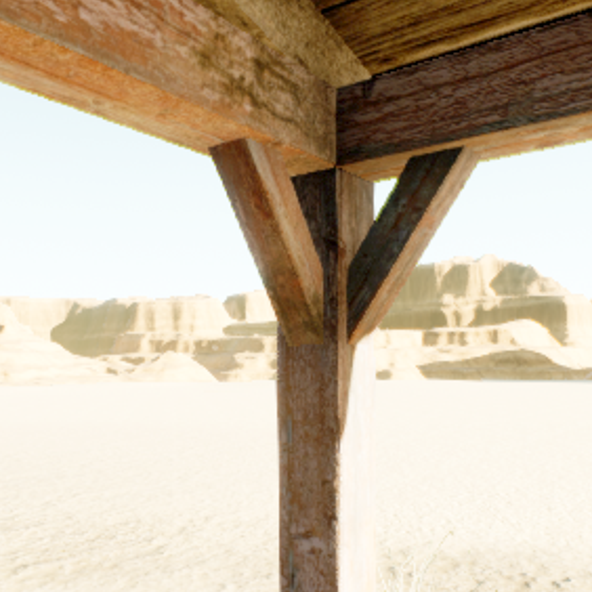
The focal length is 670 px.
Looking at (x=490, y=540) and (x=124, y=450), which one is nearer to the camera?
(x=490, y=540)

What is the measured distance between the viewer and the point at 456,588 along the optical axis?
24.8 ft

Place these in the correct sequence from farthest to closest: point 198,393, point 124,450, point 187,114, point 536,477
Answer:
point 198,393 > point 124,450 > point 536,477 > point 187,114

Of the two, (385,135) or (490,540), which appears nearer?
(385,135)

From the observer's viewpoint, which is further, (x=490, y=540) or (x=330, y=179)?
(x=490, y=540)

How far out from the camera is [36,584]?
7.51 metres

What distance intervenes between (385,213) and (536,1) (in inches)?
20.6

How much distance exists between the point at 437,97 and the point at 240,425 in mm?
29506

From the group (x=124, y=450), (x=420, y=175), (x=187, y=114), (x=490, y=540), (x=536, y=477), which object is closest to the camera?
(x=187, y=114)

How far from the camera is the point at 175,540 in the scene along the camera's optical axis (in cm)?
964

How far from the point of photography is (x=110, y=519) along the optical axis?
11007 millimetres

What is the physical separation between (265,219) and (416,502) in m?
12.1

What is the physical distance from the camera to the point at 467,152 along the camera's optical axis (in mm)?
1492

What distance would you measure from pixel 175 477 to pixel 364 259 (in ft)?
48.9

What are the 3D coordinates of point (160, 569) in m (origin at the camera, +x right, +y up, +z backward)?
(-1.76, -3.57, -8.15)

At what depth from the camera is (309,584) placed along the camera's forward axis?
5.00 feet

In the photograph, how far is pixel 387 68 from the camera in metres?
1.82

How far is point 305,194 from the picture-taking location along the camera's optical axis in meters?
1.64

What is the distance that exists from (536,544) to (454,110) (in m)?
9.60

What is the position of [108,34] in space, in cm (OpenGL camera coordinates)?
(-29, 38, -106)

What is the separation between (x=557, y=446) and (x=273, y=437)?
9.65 m

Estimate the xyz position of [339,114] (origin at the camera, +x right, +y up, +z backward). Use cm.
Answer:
(9, 39, -161)

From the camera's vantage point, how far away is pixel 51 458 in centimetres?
1881
